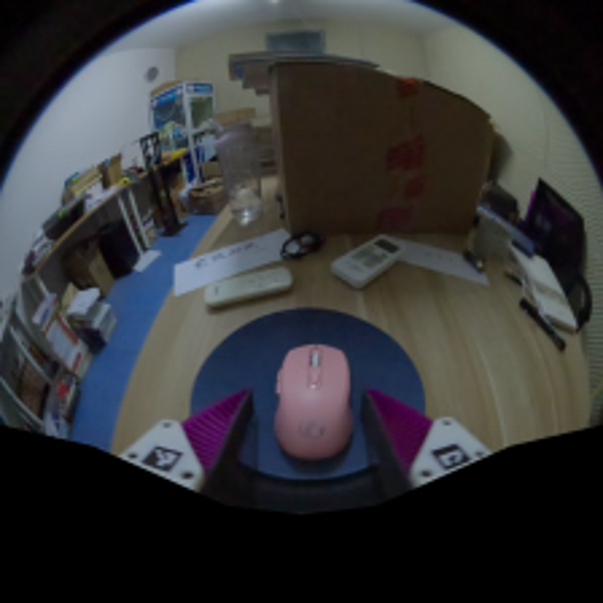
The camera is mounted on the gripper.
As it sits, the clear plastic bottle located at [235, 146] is 0.196 m tall.
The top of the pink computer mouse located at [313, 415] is 0.048 m above the table.
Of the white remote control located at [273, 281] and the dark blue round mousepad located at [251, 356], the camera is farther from the white remote control.
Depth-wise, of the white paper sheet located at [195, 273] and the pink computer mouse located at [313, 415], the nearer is the pink computer mouse.
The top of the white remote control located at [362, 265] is 0.019 m above the table.
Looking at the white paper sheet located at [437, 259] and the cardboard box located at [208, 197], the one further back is the cardboard box.
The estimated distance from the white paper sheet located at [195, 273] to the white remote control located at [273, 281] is 0.150 m.
